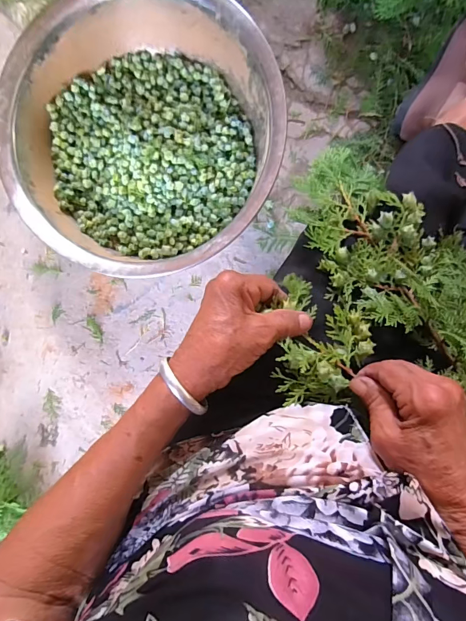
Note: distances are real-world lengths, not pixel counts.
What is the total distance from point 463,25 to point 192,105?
1.509ft

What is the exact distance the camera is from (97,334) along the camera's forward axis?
29.72 inches

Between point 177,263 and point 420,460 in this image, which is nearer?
point 420,460

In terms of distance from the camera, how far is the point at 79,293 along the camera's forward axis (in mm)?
762

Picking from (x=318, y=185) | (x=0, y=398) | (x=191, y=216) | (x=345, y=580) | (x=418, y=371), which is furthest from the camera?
(x=0, y=398)

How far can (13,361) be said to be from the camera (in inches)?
30.91

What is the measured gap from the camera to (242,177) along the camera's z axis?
674 millimetres

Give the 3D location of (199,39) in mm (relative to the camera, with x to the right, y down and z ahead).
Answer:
(-56, -466, 667)

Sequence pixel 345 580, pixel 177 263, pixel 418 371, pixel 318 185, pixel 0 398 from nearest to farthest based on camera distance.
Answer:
pixel 345 580 → pixel 418 371 → pixel 318 185 → pixel 177 263 → pixel 0 398

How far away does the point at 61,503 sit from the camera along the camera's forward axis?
25.8 centimetres

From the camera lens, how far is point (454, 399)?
9.47 inches

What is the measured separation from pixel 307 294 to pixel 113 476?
0.709ft

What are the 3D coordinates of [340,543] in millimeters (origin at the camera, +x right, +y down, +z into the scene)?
(60, 129, 197)

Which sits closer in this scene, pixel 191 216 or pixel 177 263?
pixel 177 263

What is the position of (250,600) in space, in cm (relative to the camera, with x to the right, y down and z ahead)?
(0.8, 12.7, 15.6)

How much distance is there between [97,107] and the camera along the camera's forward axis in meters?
0.690

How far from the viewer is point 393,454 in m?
0.250

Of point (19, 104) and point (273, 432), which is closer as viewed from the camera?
point (273, 432)

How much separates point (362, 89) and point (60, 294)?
0.706 meters

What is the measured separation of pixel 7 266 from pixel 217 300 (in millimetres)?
693

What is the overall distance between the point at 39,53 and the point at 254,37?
0.349m

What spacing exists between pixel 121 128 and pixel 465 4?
59.4 centimetres

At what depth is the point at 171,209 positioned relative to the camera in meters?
0.667
